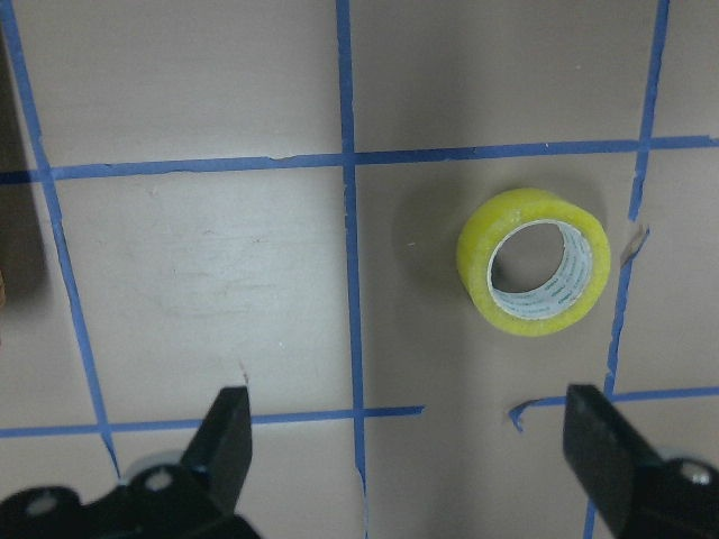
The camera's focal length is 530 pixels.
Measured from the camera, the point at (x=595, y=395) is 13.2 cm away.
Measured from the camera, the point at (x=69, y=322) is 44.8 cm away.
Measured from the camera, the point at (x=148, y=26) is 37.5 cm away.
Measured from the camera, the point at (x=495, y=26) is 38.6 cm away.
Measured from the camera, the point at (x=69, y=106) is 39.0 cm away.
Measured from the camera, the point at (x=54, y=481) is 50.3 cm away.
